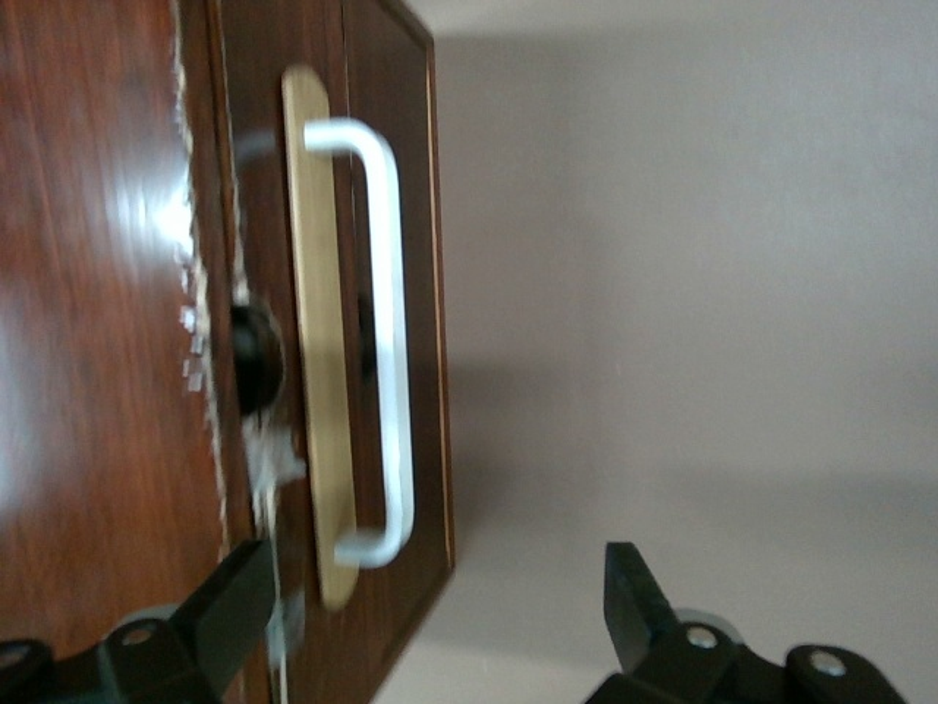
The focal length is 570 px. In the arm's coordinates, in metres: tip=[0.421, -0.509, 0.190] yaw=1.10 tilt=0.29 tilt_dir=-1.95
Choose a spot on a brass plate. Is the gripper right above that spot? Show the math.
Brass plate: at (315, 367)
Going straight down, the gripper lands at: (549, 420)
Error right in the picture ≈ -0.060 m
Error up in the picture ≈ 0.055 m
Picture right, in the arm's axes = (cos(yaw), sin(yaw)) = (cos(1.10), sin(1.10)) = (0.454, 0.891)
Picture up, in the arm's axes = (-sin(yaw), cos(yaw)) = (-0.891, 0.454)
Move = error right × picture right + error up × picture up = -0.060 × (0.454, 0.891) + 0.055 × (-0.891, 0.454) = (-0.076, -0.028) m
Target = tip + move = (0.421, -0.509) + (-0.076, -0.028) = (0.345, -0.537) m
Distance to move = √((-0.076)² + (-0.028)²) = 0.081 m
Lined up (within 0.02 m)? 0.081 ≥ 0.02, so no
